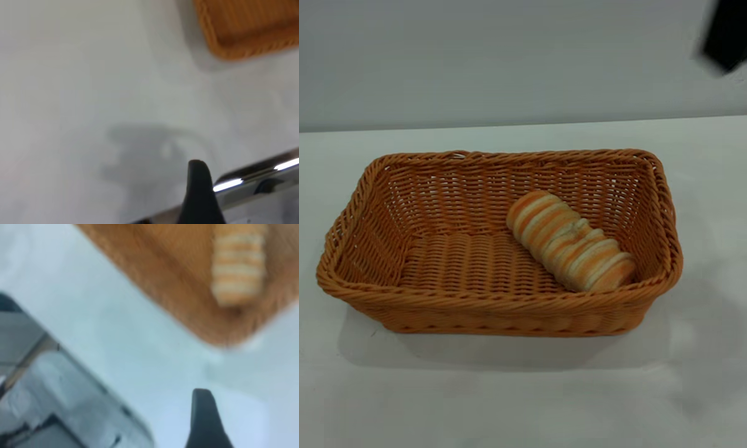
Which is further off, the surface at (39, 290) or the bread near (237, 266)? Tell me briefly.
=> The surface at (39, 290) lies farther out.
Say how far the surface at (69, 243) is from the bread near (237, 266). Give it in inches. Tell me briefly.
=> About 10.3 inches.
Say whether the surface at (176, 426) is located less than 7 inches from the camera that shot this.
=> no
